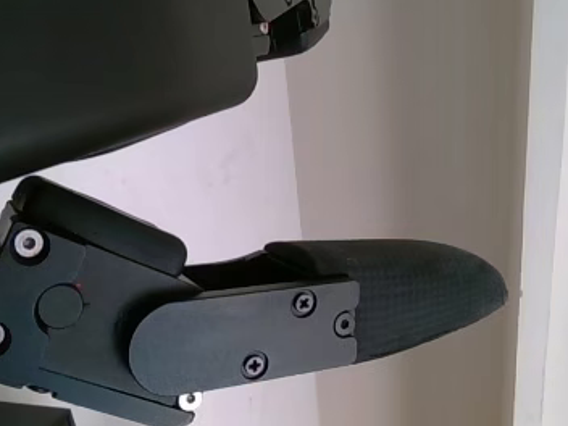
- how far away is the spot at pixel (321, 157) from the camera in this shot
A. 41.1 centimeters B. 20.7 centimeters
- A.
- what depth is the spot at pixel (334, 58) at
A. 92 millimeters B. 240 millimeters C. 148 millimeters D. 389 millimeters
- D.
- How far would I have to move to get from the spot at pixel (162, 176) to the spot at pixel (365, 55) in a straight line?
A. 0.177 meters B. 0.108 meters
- A.
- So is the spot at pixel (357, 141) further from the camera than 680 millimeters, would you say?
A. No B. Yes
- A.
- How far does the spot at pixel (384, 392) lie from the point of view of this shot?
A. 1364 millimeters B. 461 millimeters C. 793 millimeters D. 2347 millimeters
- B.
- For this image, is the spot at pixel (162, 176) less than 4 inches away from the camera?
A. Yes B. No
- B.
